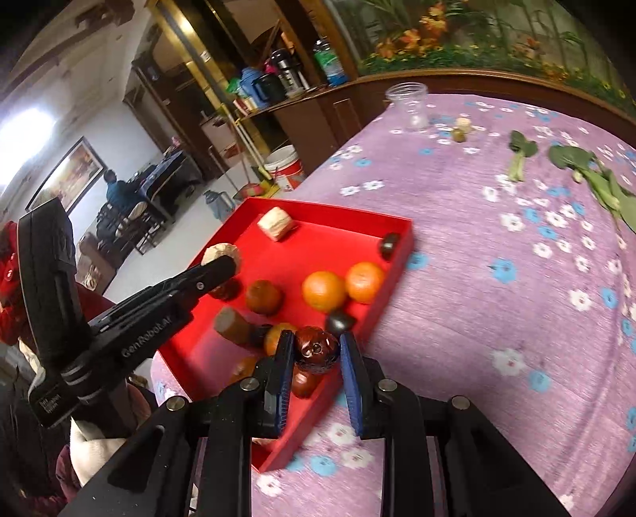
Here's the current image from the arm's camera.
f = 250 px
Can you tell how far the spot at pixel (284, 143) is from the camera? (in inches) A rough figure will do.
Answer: 78 in
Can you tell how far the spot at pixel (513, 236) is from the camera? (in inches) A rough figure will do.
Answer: 7 in
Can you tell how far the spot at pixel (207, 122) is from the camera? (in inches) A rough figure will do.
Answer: 139 in
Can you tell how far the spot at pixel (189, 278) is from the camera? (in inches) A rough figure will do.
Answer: 6 in
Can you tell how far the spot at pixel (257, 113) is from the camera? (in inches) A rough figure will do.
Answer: 58 in
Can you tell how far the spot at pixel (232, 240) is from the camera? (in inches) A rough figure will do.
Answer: 13 in
